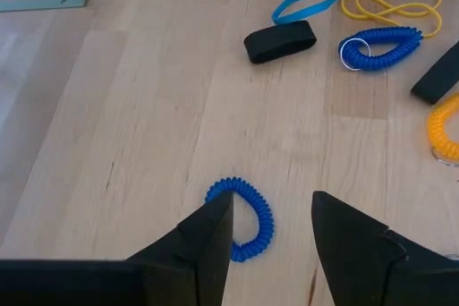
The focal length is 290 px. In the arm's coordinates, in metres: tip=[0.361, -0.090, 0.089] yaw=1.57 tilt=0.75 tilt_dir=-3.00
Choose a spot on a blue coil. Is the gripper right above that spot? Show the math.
Blue coil: pixel (245, 250)
Going straight down, the gripper lands at: (278, 235)
Offset right in the image ≈ -0.022 m
Offset up in the image ≈ -0.010 m
Image right, in the arm's axes = (cos(yaw), sin(yaw)) = (cos(1.57), sin(1.57)) = (0.001, 1.000)
Image up, in the arm's axes = (-sin(yaw), cos(yaw)) = (-1.000, 0.001)
Move = offset right × image right + offset up × image up = -0.022 × (0.001, 1.000) + (-0.010) × (-1.000, 0.001) = (0.010, -0.022) m
Goal = tip + move = (0.361, -0.090) + (0.010, -0.022) = (0.371, -0.112) m
Distance to move = √(0.010² + (-0.022)²) = 0.024 m
Lined up (within 0.02 m)? 0.024 ≥ 0.02, so no
